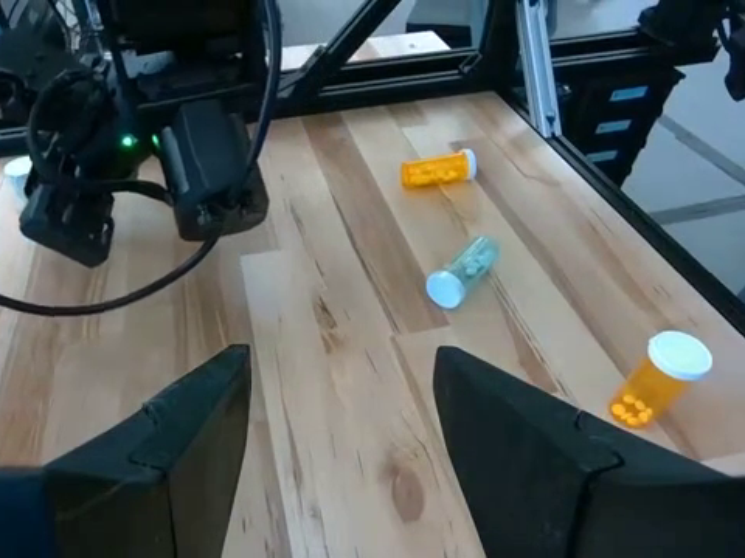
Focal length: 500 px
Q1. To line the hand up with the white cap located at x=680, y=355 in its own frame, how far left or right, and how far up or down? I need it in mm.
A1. 177 mm to the right, 64 mm down

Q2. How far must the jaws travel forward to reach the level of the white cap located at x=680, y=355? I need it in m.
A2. 0.126 m

